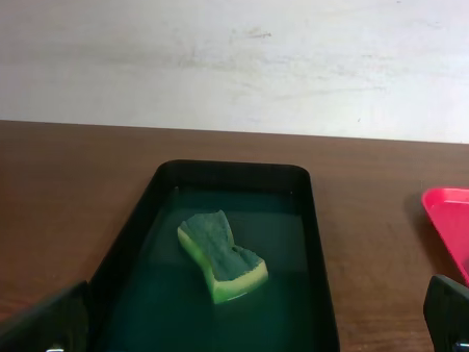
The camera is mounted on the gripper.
end effector tip to the black tray at <312, 239> distance: 25.9 cm
